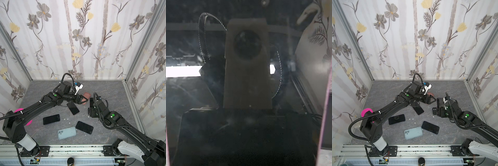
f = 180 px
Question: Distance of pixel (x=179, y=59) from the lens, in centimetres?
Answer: 7.3

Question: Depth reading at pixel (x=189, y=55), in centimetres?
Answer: 7.3

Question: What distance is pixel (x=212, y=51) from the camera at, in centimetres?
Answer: 7.3

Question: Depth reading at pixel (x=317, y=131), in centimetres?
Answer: 8.0

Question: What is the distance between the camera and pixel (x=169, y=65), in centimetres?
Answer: 7.4

